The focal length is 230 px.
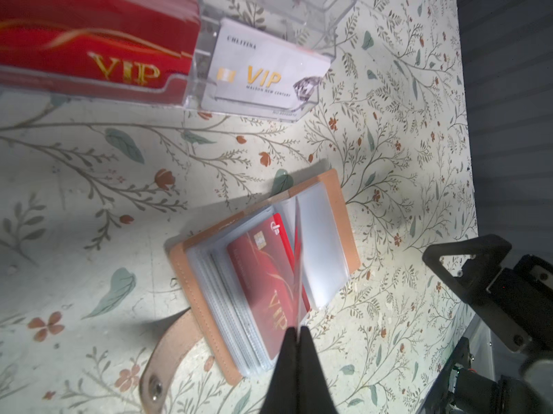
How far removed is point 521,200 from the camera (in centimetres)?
49.3

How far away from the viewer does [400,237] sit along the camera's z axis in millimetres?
319

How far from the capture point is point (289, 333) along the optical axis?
88 millimetres

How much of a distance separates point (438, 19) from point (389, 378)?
1.931 ft

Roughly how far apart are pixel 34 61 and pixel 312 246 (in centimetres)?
18.6

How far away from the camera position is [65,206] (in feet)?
0.425

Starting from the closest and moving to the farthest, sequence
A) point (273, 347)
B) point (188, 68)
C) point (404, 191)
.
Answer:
point (188, 68)
point (273, 347)
point (404, 191)

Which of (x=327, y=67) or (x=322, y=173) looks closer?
(x=327, y=67)

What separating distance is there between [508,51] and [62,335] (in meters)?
0.808

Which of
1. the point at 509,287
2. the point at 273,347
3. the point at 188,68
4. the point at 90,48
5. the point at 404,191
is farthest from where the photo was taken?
the point at 404,191

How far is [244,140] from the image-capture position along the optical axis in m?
0.188

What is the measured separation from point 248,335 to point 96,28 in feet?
0.559

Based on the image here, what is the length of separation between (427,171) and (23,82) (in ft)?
1.493

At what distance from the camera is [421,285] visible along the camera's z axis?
35.4 cm

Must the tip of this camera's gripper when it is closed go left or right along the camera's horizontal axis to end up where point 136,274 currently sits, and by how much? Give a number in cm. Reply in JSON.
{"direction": "left", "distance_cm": 9.0}

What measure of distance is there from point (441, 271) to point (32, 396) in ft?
0.912

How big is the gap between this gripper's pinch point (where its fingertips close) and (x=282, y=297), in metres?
0.085

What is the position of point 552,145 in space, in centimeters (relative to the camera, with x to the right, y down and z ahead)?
(58.2, -12.1, 44.0)

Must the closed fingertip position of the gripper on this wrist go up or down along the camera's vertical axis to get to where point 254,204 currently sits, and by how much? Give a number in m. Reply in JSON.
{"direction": "up", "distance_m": 0.053}

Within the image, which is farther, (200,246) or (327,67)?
(327,67)

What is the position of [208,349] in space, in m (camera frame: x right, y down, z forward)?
(-0.047, 0.093, 0.167)

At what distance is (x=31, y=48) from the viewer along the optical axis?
10.6cm

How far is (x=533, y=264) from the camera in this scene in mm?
184

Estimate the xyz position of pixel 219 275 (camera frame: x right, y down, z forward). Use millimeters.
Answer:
(-34, 40, 149)

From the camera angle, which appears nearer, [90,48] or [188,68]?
[90,48]

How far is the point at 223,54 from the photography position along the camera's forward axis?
0.455 feet

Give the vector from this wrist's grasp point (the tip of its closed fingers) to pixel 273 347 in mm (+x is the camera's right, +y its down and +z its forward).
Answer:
(-9, 43, 73)
